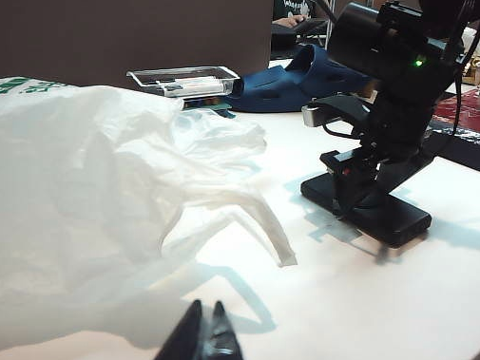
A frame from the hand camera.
Is the bag at x=80, y=192 left or right of the gripper, and by how much?
Should be 112 mm to the left.

What's the remaining forward stroke to the bag at x=80, y=192?
Approximately 186 mm.

